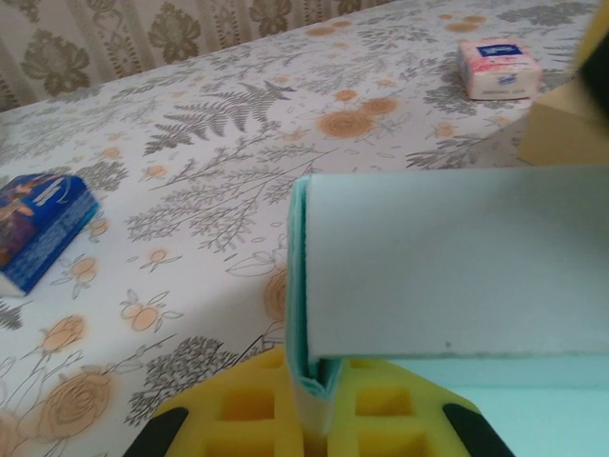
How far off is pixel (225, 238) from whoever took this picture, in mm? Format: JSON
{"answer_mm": 216}
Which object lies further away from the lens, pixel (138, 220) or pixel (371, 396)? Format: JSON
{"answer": "pixel (138, 220)"}
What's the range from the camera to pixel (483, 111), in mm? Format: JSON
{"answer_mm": 301}
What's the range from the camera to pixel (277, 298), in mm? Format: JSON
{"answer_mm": 182}
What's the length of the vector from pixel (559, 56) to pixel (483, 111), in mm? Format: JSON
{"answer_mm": 152}
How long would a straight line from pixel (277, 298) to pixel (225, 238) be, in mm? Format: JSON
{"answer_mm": 55}
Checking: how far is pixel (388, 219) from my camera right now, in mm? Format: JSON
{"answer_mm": 63}
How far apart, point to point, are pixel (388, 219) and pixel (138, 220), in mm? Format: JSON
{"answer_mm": 211}
